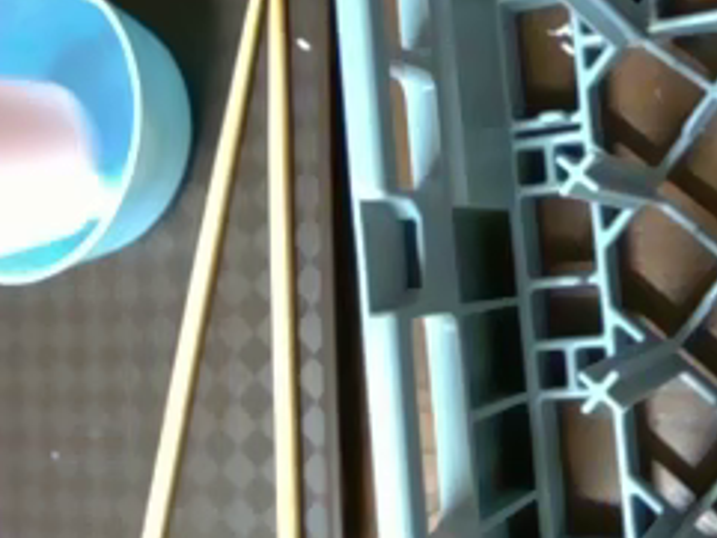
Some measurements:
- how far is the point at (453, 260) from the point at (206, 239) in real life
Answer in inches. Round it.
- 6 inches
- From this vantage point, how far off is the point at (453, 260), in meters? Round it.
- 0.28 meters
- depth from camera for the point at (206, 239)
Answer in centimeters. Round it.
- 39 centimeters
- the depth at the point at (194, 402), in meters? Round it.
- 0.40 meters
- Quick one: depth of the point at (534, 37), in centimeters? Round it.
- 33 centimeters
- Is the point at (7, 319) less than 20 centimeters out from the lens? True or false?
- false
